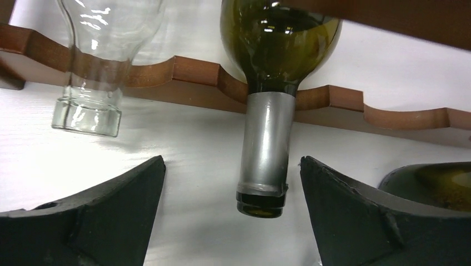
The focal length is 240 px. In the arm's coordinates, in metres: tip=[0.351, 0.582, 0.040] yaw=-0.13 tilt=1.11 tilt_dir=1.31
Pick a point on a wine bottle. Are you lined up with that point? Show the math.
Wine bottle: at (279, 38)
Where the gripper would land if it went straight down: (224, 163)
Error right in the image ≈ 0.015 m
Error up in the image ≈ 0.061 m
Image right, in the arm's axes = (cos(yaw), sin(yaw)) = (cos(-0.13), sin(-0.13)) = (0.992, -0.130)
Image up, in the arm's axes = (-sin(yaw), cos(yaw)) = (0.130, 0.992)
Move = error right × image right + error up × image up = 0.015 × (0.992, -0.130) + 0.061 × (0.130, 0.992) = (0.023, 0.059) m
Target = tip + move = (0.351, 0.582) + (0.023, 0.059) = (0.374, 0.641) m
Distance to move = √(0.023² + 0.059²) = 0.063 m
Lined up (within 0.02 m)? 0.063 ≥ 0.02, so no
